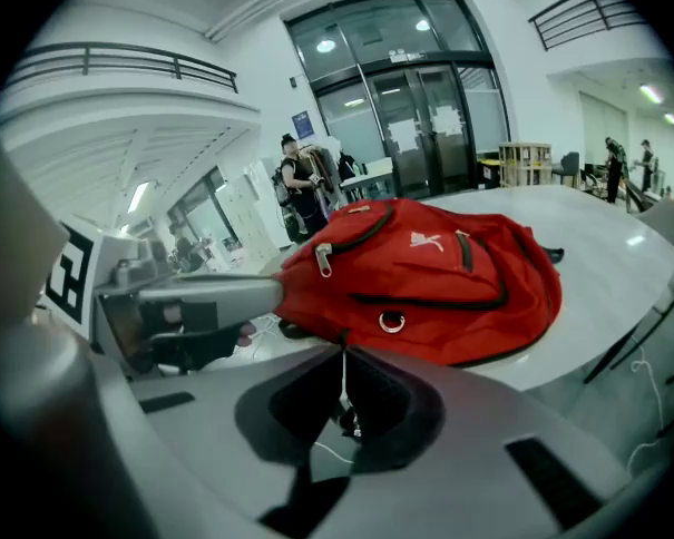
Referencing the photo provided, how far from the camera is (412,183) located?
279.2 cm

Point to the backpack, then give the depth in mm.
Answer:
(427, 274), 192 mm

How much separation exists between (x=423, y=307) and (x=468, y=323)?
2.26 inches

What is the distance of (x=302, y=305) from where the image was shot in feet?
0.793

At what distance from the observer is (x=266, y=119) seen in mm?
2262

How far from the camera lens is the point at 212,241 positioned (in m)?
3.806

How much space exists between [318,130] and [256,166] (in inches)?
47.39

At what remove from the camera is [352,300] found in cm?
22.0

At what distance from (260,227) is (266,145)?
1.563 m

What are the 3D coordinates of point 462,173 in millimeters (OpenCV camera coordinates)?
(2368, -1814, 2434)

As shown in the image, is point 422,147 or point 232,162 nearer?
point 422,147

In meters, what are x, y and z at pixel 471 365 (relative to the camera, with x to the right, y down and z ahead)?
(0.145, 0.107, 0.138)

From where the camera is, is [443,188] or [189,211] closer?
[443,188]

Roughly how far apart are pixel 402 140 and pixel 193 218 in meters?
5.787

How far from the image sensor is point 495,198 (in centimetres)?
43.0

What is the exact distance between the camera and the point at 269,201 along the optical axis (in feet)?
9.103

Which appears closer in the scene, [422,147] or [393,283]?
[393,283]

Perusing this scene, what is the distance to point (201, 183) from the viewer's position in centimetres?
345.5
